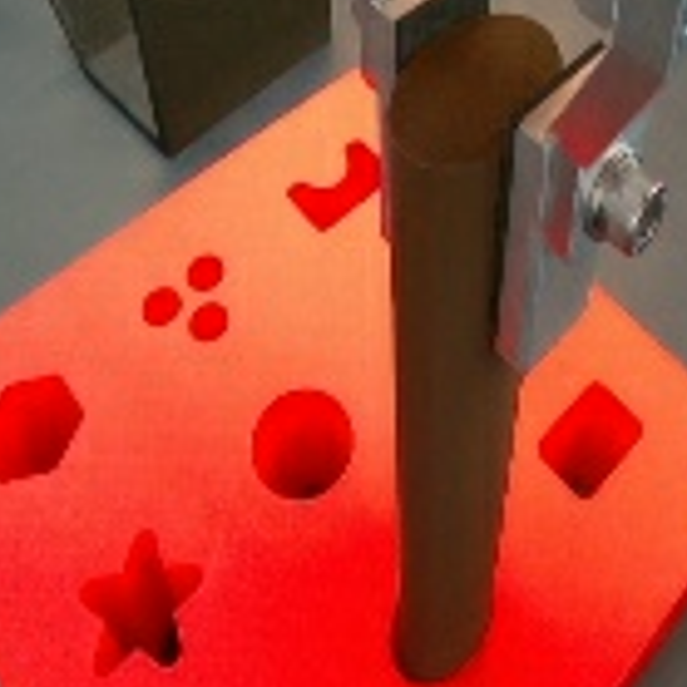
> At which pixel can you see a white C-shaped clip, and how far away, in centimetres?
I can't tell, because I don't see any white C-shaped clip.
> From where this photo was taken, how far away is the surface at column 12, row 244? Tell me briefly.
I'd estimate 39.7 cm.
